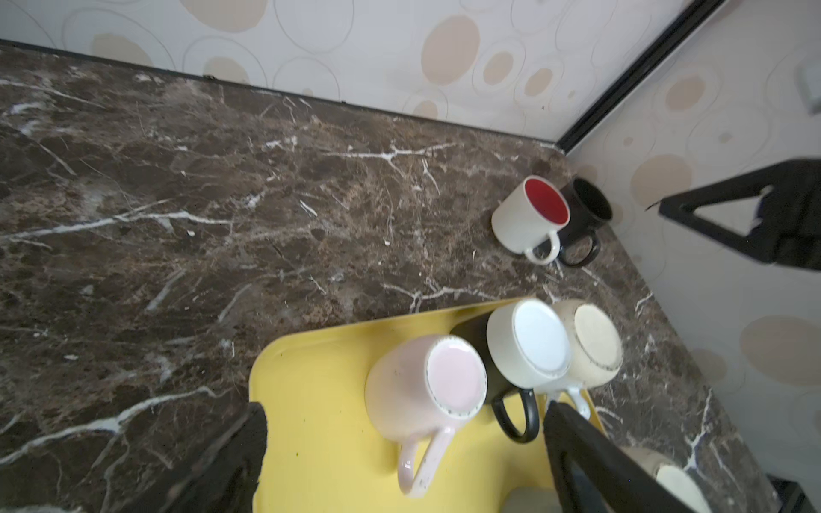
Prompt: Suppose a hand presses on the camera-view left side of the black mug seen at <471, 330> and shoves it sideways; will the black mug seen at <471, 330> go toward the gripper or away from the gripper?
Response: away from the gripper

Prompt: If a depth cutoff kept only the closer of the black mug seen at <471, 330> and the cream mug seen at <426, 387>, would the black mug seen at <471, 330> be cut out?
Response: yes

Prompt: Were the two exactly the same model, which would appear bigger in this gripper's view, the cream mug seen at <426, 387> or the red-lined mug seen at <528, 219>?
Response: the cream mug

